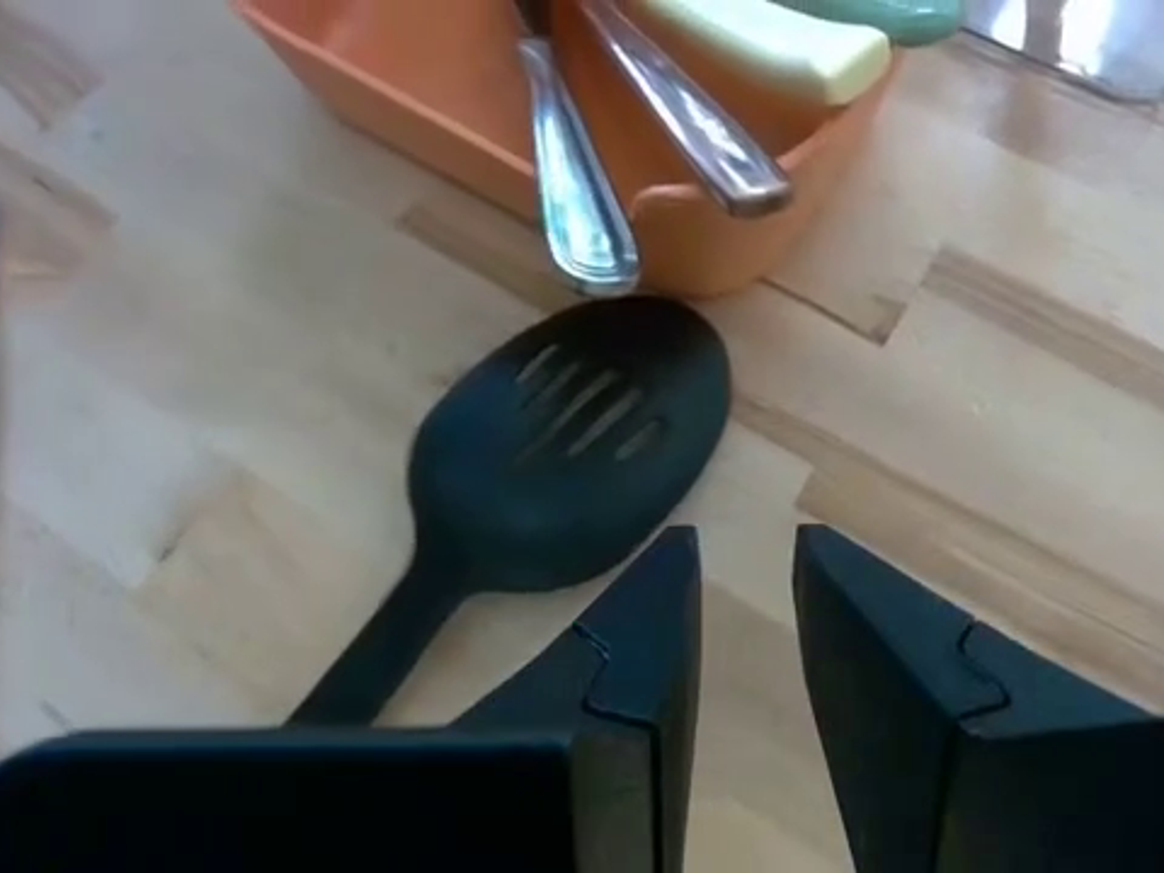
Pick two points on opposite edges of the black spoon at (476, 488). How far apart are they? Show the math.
True size ≈ 5.6 cm
Endpoints: (428, 415), (545, 591)
Size in pixels = √((545 − 428)² + (591 − 415)²) = 211 px
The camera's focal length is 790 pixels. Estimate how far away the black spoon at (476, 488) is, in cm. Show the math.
Distance from the camera = focal length × true size ÷ size in pixels = 790 × 5.6 ÷ 211 = 21.0 cm
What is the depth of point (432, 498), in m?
0.199
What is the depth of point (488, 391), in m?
0.210
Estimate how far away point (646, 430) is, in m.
0.211
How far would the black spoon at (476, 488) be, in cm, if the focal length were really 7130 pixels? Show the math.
Distance from the camera = focal length × true size ÷ size in pixels = 7130 × 5.6 ÷ 211 = 189.2 cm
